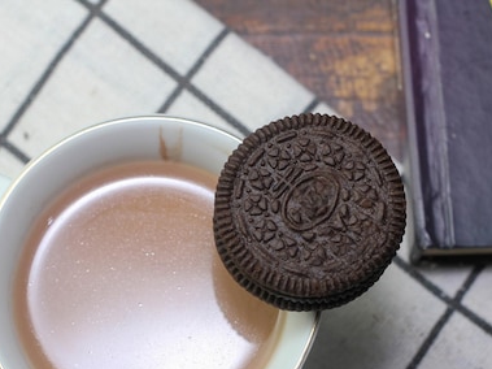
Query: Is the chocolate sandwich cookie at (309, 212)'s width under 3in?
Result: yes
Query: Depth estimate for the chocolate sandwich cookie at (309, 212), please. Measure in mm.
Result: 312
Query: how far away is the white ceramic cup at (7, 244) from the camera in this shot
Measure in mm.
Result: 334
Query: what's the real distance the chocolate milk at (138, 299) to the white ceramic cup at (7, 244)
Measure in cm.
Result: 3.5
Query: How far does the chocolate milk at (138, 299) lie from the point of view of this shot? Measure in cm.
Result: 33.8
